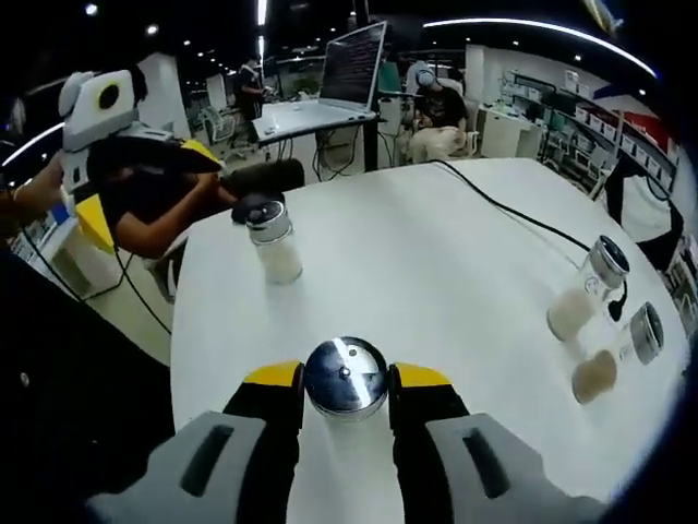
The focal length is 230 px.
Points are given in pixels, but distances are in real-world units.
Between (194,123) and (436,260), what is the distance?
5.21 meters

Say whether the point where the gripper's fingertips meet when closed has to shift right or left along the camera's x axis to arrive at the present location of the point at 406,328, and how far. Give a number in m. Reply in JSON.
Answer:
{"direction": "right", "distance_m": 0.049}

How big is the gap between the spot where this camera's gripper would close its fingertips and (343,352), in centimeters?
2.7

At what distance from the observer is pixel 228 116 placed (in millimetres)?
2871

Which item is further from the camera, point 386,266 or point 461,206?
point 461,206

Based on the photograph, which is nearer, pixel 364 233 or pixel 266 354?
pixel 266 354

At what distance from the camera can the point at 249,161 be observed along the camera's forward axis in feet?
9.12

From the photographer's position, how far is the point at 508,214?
35.7 centimetres

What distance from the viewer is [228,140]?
123.98 inches

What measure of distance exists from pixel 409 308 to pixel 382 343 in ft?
0.17

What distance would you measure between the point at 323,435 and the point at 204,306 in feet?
0.68

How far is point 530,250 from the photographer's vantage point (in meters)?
0.28

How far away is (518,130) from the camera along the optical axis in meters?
2.06

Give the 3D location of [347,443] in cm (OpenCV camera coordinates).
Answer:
(0.1, 14.6, 14.2)

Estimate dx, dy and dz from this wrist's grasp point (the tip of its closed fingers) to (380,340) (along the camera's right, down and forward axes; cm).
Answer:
(2.1, 2.0, 8.3)

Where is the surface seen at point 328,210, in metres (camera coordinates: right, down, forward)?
(-0.029, -0.087, 0.378)

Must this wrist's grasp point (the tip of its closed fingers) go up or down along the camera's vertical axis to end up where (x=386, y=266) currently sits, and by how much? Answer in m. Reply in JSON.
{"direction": "up", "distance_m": 0.049}

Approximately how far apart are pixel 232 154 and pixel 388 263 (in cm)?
389.0

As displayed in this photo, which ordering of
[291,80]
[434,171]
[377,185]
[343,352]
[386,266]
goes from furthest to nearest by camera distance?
[291,80] → [434,171] → [377,185] → [386,266] → [343,352]

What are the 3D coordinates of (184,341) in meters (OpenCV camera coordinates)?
(-0.190, 0.094, 0.210)

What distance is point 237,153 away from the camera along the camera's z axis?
3.04 metres

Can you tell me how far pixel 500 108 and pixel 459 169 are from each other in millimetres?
3381

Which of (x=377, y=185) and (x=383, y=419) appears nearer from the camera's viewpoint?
(x=383, y=419)

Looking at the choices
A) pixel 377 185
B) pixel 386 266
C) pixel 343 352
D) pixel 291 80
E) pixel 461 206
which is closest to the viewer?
pixel 343 352

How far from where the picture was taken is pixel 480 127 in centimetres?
229.4

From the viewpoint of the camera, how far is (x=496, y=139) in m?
2.27

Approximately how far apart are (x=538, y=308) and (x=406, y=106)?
203.1 cm
